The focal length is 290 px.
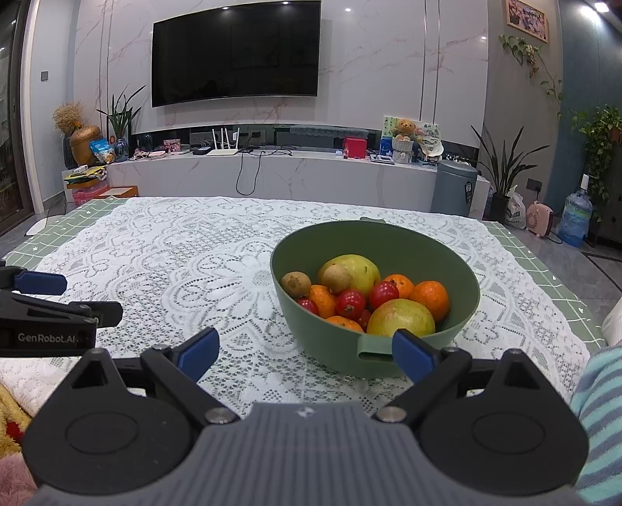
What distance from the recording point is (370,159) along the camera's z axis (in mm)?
1754

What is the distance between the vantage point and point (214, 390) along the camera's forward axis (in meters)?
0.23

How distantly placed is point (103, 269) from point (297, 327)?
35.0 cm

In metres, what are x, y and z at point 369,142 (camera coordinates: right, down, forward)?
(0.437, -0.830, 1.878)

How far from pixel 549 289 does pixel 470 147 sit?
1814 mm

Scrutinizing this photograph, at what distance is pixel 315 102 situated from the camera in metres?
1.75

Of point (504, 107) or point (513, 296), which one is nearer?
point (513, 296)

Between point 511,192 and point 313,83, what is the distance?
1568 mm

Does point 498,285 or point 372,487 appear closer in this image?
point 372,487

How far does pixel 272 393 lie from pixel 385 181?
169.6 centimetres

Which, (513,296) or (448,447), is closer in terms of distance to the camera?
(448,447)

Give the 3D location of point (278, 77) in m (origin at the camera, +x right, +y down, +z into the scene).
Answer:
(-0.176, -1.191, 1.608)

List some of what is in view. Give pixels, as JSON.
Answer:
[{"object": "lace-covered counter", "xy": [175, 249]}]

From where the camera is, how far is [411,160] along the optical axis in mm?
1774

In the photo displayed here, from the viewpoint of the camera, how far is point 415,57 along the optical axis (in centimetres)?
150.5

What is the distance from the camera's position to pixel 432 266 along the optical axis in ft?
1.01

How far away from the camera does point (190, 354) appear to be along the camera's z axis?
100 millimetres

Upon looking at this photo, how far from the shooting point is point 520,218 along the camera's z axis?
1703 mm
